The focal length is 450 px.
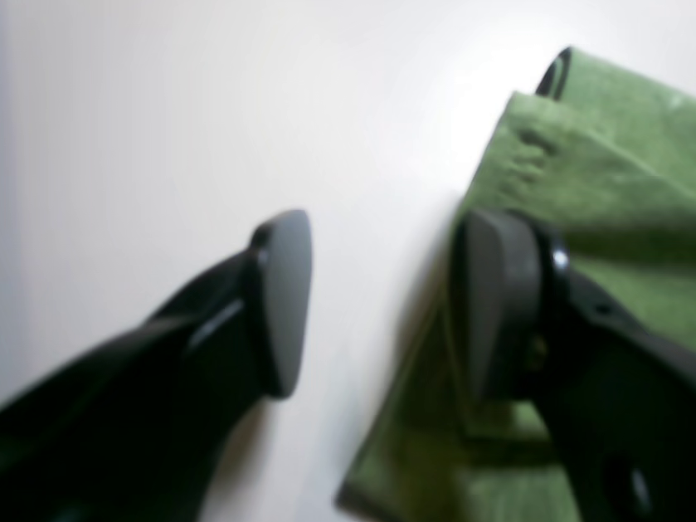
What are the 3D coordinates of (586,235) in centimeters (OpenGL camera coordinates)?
(6.5, 0.7, -11.7)

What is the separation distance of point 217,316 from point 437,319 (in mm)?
72

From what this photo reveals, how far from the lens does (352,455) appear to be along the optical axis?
0.131 meters

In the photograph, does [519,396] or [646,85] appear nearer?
[519,396]

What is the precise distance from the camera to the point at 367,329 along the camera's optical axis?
141mm

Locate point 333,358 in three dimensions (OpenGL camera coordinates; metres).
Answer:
(-0.004, -0.030, -0.140)

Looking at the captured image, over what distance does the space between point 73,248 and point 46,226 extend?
1.3 cm

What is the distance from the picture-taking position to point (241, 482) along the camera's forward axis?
5.25 inches

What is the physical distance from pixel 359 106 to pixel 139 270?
9.1 cm

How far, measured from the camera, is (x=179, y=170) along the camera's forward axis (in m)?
0.160

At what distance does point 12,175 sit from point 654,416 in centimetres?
19.8

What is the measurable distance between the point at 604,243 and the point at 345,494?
101 mm

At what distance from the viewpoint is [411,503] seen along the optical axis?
0.401 feet

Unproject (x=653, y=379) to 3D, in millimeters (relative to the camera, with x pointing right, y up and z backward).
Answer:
(44, -17, -60)

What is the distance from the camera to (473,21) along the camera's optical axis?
0.162 m

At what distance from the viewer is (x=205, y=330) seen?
0.077 m

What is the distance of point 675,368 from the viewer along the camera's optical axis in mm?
57

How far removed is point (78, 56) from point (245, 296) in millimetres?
144

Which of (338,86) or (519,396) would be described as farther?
(338,86)

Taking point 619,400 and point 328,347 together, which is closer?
point 619,400

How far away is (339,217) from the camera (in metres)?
0.150
